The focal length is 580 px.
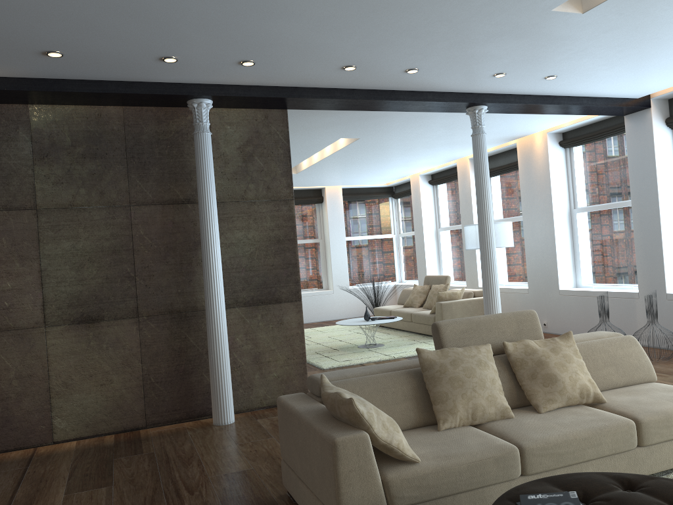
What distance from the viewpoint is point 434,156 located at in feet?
32.6

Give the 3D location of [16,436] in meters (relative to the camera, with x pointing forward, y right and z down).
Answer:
(4.85, -2.67, 1.53)

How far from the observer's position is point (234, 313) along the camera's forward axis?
5531 millimetres

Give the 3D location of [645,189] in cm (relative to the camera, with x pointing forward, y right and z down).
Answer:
(710, 376, -76)

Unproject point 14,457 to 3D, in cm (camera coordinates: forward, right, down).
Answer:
(468, -259, 164)

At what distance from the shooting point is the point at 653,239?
277 inches

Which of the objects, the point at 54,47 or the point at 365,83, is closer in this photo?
the point at 54,47

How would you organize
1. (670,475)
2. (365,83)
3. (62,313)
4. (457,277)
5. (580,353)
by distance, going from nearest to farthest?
(670,475) < (580,353) < (62,313) < (365,83) < (457,277)

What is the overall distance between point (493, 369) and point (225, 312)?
2.63 meters

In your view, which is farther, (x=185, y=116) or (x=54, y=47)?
(x=185, y=116)

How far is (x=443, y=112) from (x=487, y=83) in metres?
0.70

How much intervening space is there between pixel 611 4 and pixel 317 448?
3.54 m

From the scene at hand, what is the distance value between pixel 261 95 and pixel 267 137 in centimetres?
54

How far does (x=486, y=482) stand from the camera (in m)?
2.87

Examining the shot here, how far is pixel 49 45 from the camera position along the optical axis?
13.1ft

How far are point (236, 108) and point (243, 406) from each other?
2847mm

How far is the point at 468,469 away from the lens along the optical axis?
2.84 meters

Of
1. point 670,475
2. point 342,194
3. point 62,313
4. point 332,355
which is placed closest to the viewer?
point 670,475

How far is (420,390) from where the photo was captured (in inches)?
135

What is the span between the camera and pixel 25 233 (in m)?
4.93

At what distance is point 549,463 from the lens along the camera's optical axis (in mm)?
3004

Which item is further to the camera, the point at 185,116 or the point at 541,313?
the point at 541,313

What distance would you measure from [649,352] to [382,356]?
324 centimetres
